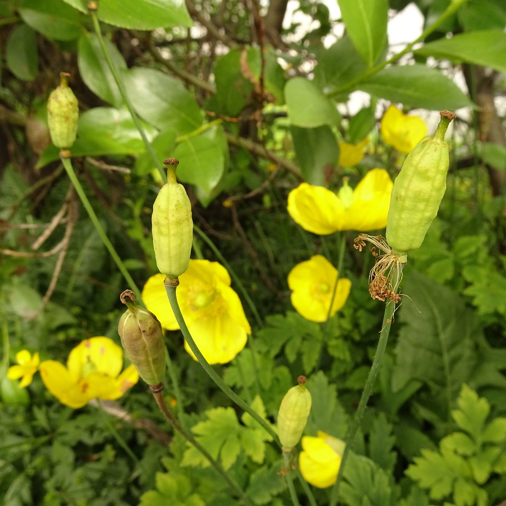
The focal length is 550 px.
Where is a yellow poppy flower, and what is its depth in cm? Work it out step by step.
Pixel: (203, 309)
Edge pixels: (155, 274), (242, 348)
Size in pixels = √((242 − 155)² + (348 − 274)²) = 114 px
Real size ≈ 4.8 cm
Depth = focal length × real size ÷ size in pixels = 550 × 4.8 ÷ 114 = 23.2 cm
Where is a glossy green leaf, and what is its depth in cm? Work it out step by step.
Pixel: (103, 135)
Edge pixels: (41, 154), (151, 126)
Size in pixels = √((151 − 41)² + (154 − 126)²) = 114 px
Real size ≈ 5.4 cm
Depth = focal length × real size ÷ size in pixels = 550 × 5.4 ÷ 114 = 26.1 cm
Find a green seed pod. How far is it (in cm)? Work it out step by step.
Pixel: (418, 190)
Edge pixels: (396, 254), (447, 111)
Size in pixels = √((447 − 396)² + (254 − 111)²) = 152 px
Real size ≈ 4.3 cm
Depth = focal length × real size ÷ size in pixels = 550 × 4.3 ÷ 152 = 15.6 cm
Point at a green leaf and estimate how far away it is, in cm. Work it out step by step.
Pixel: (434, 340)
Edge pixels: (429, 279), (442, 412)
Size in pixels = √((442 − 429)² + (412 − 279)²) = 134 px
Real size ≈ 8.4 cm
Depth = focal length × real size ÷ size in pixels = 550 × 8.4 ÷ 134 = 34.5 cm
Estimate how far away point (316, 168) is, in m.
0.269
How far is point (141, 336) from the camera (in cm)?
16.9
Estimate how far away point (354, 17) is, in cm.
23.1
